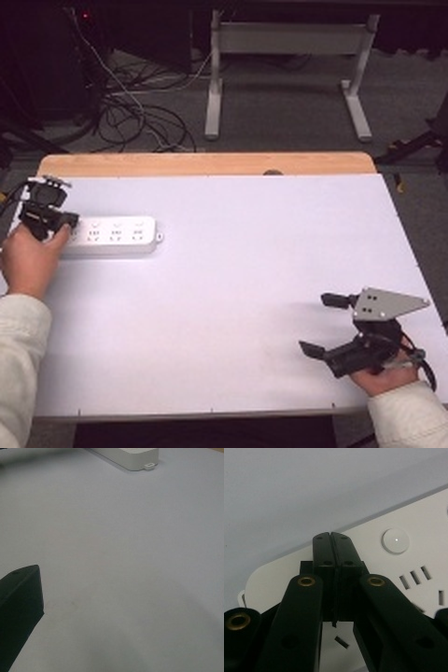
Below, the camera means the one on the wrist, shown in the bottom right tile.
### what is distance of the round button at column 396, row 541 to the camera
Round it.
5 in

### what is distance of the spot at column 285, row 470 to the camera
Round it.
6 in

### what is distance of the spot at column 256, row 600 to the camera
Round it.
4 in

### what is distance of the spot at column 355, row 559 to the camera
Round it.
3 in

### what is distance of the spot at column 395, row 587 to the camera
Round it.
3 in

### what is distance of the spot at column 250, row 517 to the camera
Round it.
6 in

